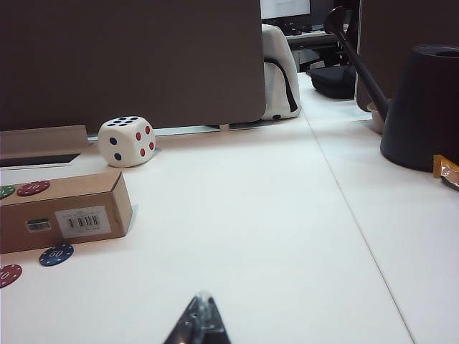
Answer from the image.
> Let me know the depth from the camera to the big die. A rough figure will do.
0.61 m
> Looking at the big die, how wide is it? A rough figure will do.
0.11 m
